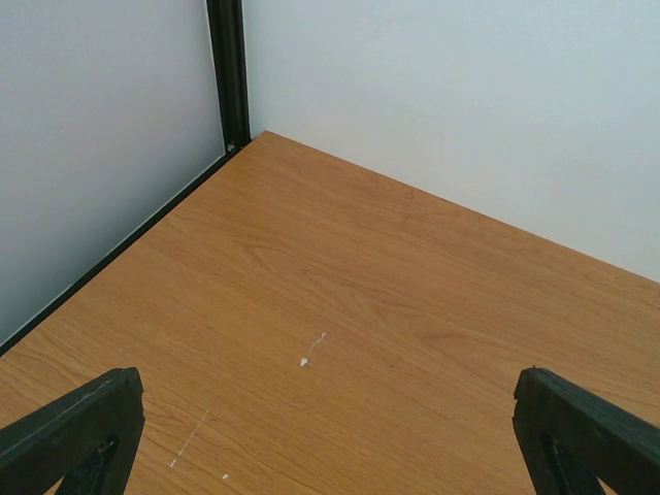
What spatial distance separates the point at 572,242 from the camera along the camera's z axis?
0.478 m

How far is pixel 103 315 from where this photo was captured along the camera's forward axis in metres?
0.368

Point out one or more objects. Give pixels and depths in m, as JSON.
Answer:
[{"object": "black corner post", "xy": [228, 72], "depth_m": 0.515}]

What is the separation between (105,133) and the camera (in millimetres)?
411

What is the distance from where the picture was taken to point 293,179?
51.7cm

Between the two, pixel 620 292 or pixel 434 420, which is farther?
pixel 620 292

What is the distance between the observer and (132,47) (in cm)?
40.0

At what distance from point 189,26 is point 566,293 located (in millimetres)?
516

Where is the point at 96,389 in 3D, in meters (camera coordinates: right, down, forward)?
(-0.045, 0.028, 0.079)

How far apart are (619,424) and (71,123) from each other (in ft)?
1.461

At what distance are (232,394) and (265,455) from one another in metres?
0.056

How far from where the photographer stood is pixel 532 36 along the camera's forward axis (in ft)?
1.189

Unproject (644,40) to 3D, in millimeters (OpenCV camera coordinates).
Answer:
(262, -172, 330)

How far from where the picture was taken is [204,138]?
21.93 inches

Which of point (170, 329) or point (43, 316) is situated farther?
point (43, 316)

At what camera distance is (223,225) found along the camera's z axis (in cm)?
45.4

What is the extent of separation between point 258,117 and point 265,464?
447 mm

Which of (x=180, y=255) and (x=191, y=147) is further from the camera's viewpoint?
(x=191, y=147)
